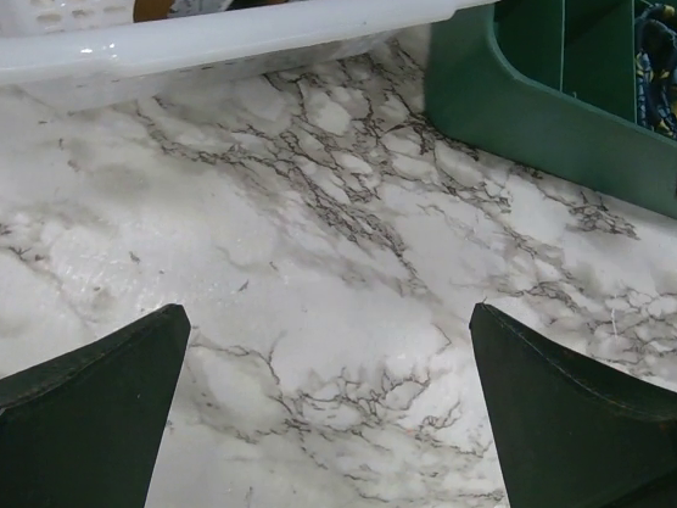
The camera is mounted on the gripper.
Please compute the straight-line distance between the spot at (443, 496) and the spot at (138, 24). Measure in millimeters. No need to be exact. -> 270
Tell me whether the spot at (284, 470) is closer to the camera than the spot at (659, 85). Return a boolean. -> true
please estimate depth for the spot at (443, 496)
Measure in millimeters. No need to be exact. -> 267
I need to know which is nearer the camera, the spot at (138, 24) or the spot at (408, 329). -> spot at (138, 24)
How far away from the viewer does the spot at (270, 148) sit? Measure in millimeters. No need to be exact. -> 275
Compute the depth of the spot at (192, 107) in camera coordinates. Measure in millimeters. No need to be exact. -> 265
How far is the spot at (284, 470) to the spot at (270, 148)? Measure in millimeters. No need to be exact. -> 174
